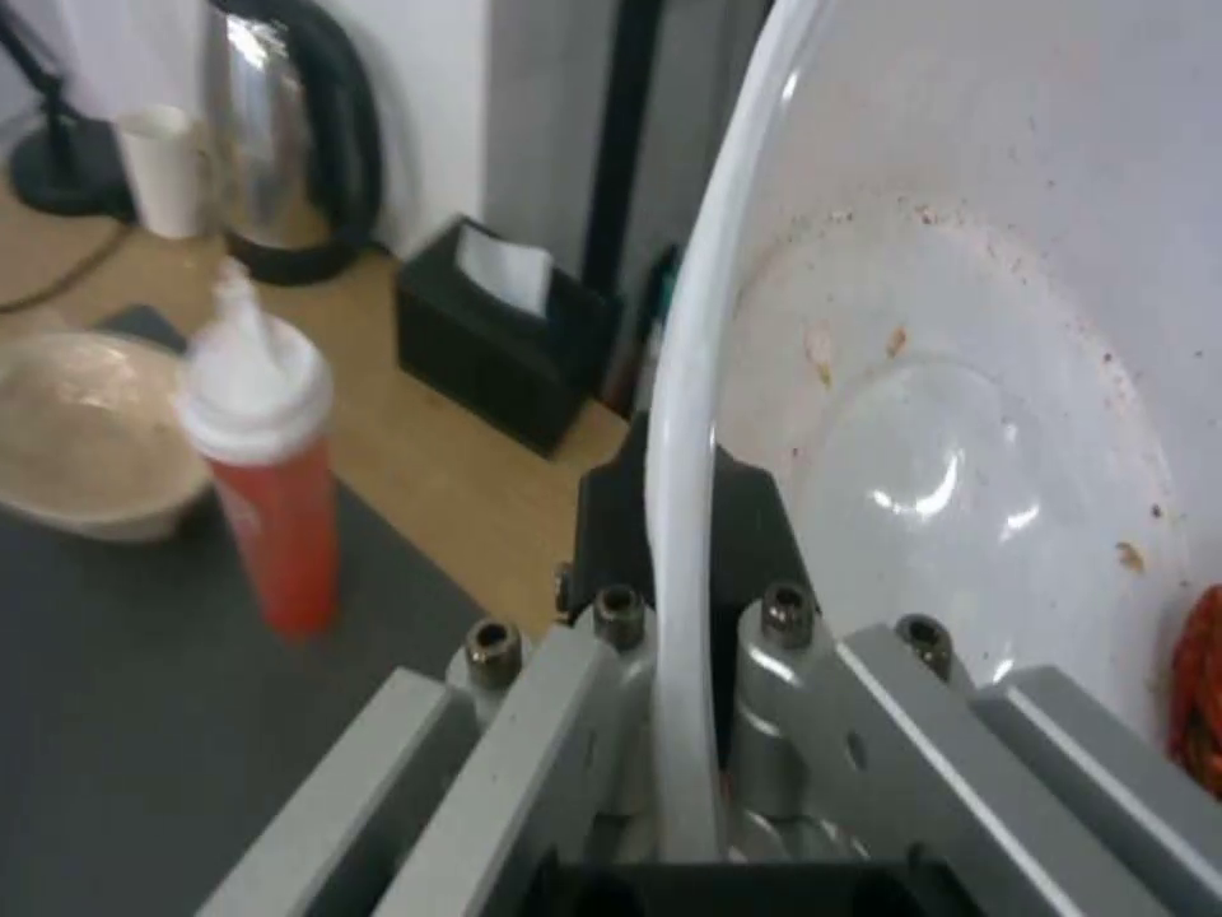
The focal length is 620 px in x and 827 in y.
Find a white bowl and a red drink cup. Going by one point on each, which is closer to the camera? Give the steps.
White bowl: pixel (99, 462), depth ≈ 53.4 cm
Red drink cup: pixel (256, 380), depth ≈ 38.0 cm
Depths: 38.0 < 53.4
Closer to the camera: red drink cup
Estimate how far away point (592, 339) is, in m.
0.66
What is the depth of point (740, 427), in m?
0.17
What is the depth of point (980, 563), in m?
0.19
